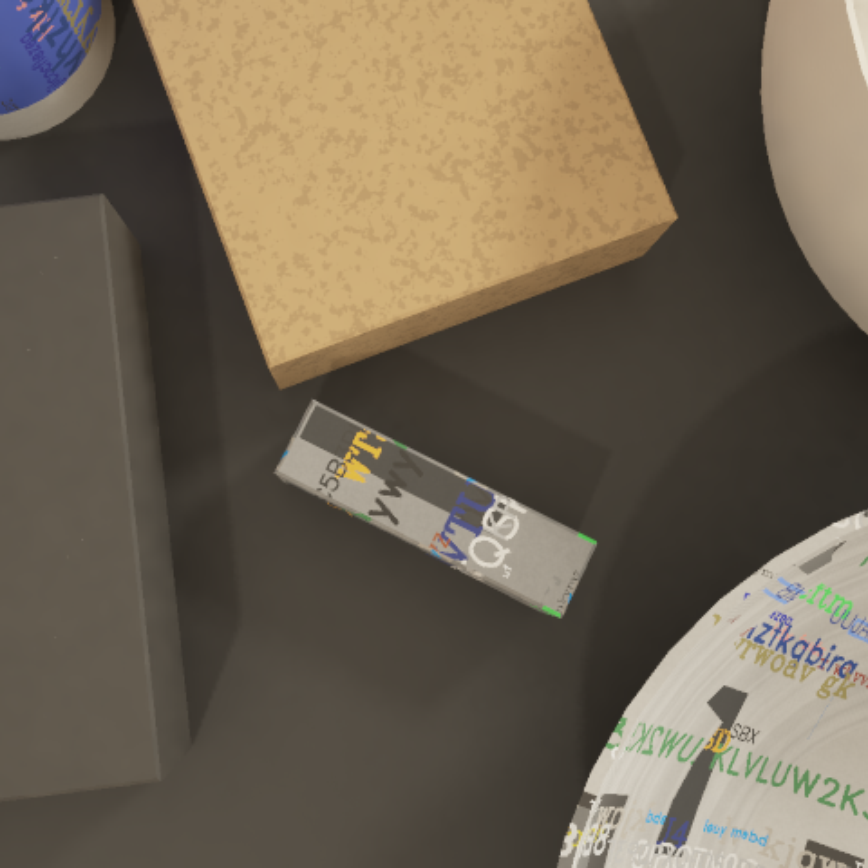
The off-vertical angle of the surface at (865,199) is 2°.
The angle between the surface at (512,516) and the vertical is 89°.
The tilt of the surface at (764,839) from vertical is 90°.
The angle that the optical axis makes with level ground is 83°.
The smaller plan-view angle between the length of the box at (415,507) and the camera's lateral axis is 26°.
